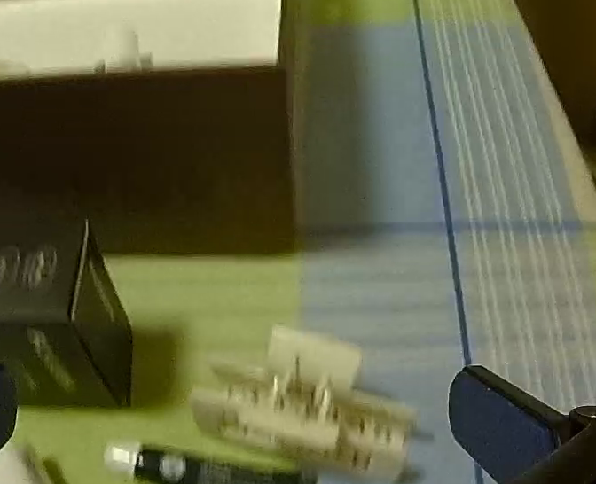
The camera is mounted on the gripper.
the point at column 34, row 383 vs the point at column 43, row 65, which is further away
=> the point at column 43, row 65
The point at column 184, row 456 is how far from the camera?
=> 24.9 centimetres
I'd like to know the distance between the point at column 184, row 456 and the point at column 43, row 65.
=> 29.8 centimetres
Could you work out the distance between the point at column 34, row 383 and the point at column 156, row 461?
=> 6.0 centimetres
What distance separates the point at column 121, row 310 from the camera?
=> 28.3 centimetres
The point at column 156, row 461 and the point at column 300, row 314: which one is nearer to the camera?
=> the point at column 156, row 461
